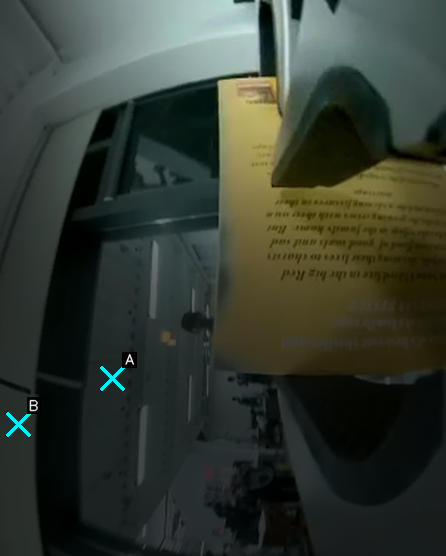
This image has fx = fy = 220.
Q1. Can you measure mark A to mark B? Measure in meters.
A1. That's roughly 1.91 meters.

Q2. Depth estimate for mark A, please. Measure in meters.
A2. Close to 2.32 meters.

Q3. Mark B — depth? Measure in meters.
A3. The depth is 0.58 meters.

